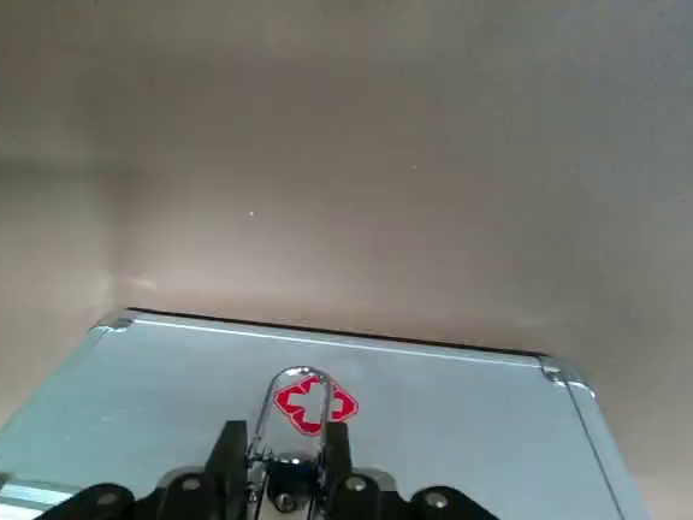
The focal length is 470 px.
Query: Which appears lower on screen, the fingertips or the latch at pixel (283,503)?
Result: the latch at pixel (283,503)
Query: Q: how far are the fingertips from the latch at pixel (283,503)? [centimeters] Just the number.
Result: 2.0
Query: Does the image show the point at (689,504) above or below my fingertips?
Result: below
